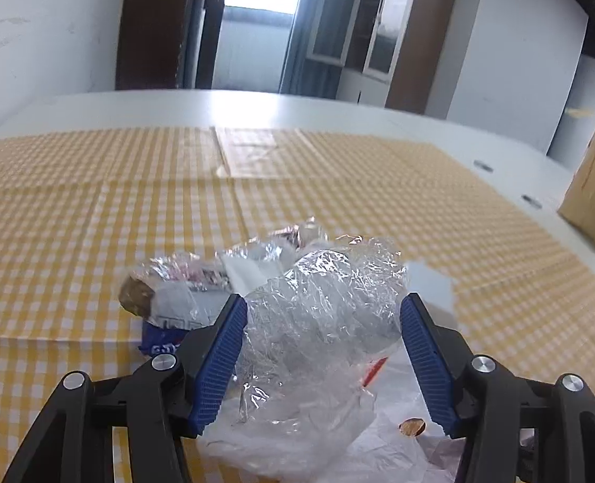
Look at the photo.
1. Looking at this photo, what's the depth of the table at column 234, row 111? (in m) Round it. Tell me briefly.
0.8 m or so.
2. Looking at this photo, what's the depth of the spot at pixel column 446, row 158? (in m) Round it. Tell me briefly.
0.8 m or so.
3. Looking at this photo, what's the depth of the spot at pixel column 228, row 47? (in m) Round it. Tell me briefly.
3.0 m or so.
4. Looking at this photo, what's the depth of the spot at pixel column 495, row 63? (in m) Round it. Tell me briefly.
2.0 m or so.
5. Looking at this photo, what's the depth of the spot at pixel column 220, row 8? (in m) Round it. Tell me briefly.
2.5 m or so.
